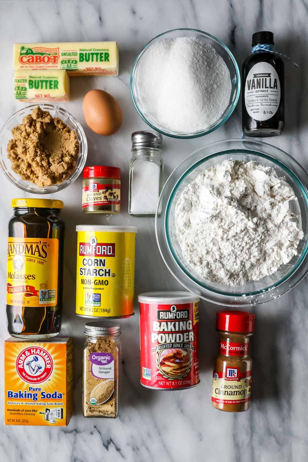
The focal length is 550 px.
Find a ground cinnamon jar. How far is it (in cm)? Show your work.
Position in the image: (233, 362)
Edges: (230, 411), (236, 311)
Size in pixels = sqrt((236 - 230)**2 + (411 - 311)**2) = 100 px
Actual size ~ 11.2 cm
Depth = focal length * actual size / size in pixels = 550 * 11.2 / 100 = 61.6 cm
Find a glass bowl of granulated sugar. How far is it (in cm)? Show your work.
Position in the image: (184, 83)
Edges: (136, 109), (233, 57)
Size in pixels = sqrt((233 - 136)**2 + (109 - 57)**2) = 110 px
Actual size ~ 12.5 cm
Depth = focal length * actual size / size in pixels = 550 * 12.5 / 110 = 62.5 cm
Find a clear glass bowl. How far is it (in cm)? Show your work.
Position in the image: (225, 58)
Edges: (141, 116), (230, 51)
Size in pixels = sqrt((230 - 141)**2 + (116 - 51)**2) = 110 px
Actual size ~ 12.7 cm
Depth = focal length * actual size / size in pixels = 550 * 12.7 / 110 = 63.5 cm
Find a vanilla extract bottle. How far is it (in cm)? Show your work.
Position in the image: (263, 88)
Edges: (262, 136), (263, 31)
Size in pixels = sqrt((263 - 262)**2 + (136 - 31)**2) = 105 px
Actual size ~ 11.8 cm
Depth = focal length * actual size / size in pixels = 550 * 11.8 / 105 = 61.8 cm
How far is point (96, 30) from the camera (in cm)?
66.6
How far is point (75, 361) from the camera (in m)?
0.660
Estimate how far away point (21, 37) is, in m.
0.668
